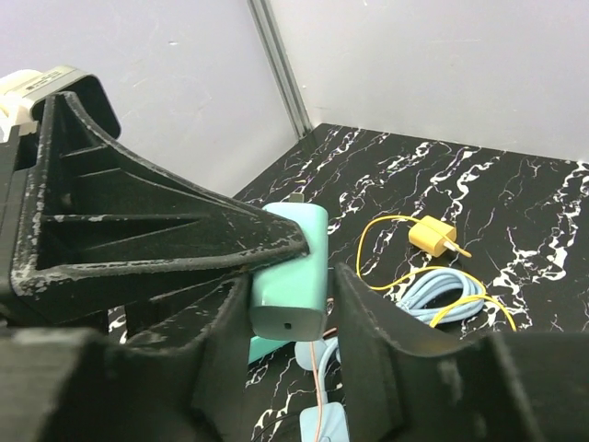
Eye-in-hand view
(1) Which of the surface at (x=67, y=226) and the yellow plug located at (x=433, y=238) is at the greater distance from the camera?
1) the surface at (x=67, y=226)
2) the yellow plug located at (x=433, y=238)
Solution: 2) the yellow plug located at (x=433, y=238)
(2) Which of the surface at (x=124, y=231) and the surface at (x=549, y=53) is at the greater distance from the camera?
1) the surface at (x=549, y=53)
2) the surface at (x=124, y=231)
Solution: 1) the surface at (x=549, y=53)
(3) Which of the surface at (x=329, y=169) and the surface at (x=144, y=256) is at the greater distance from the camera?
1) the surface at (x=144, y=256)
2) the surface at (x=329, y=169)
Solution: 2) the surface at (x=329, y=169)
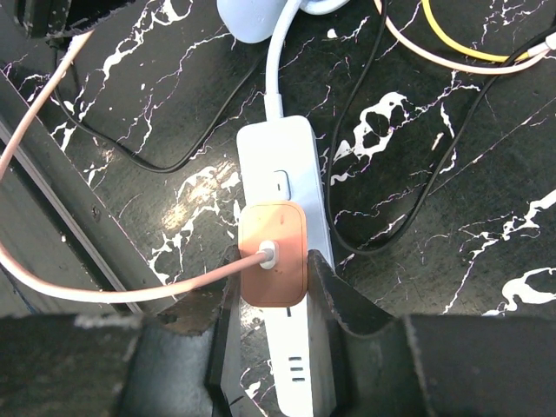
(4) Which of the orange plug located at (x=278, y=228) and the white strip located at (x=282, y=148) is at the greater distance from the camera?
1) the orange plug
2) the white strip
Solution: 2) the white strip
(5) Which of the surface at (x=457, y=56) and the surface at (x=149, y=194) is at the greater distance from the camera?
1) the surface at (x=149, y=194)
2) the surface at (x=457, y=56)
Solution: 1) the surface at (x=149, y=194)
